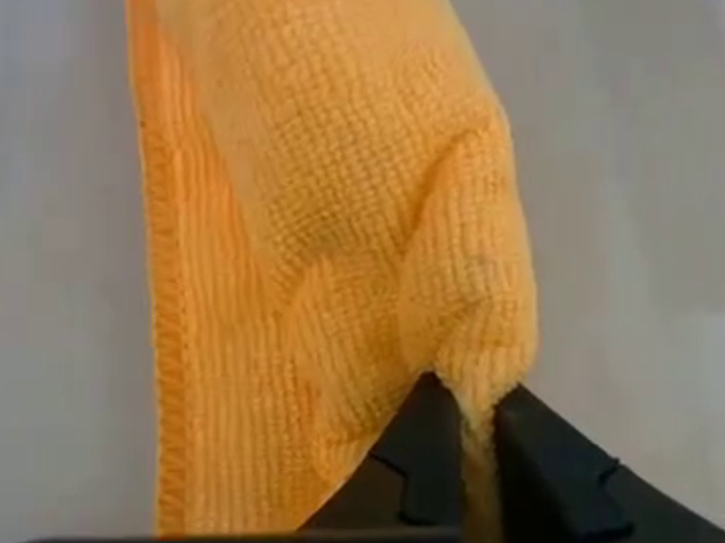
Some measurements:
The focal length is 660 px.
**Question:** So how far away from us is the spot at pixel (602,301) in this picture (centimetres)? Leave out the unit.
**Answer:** 15

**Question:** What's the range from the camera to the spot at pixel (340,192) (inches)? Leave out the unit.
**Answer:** 4

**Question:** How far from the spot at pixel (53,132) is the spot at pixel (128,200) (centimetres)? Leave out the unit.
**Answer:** 2

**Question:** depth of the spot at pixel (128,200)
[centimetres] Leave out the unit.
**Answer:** 14

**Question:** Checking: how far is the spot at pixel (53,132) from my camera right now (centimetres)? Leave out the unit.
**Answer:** 14

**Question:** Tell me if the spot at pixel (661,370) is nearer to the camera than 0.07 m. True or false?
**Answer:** False

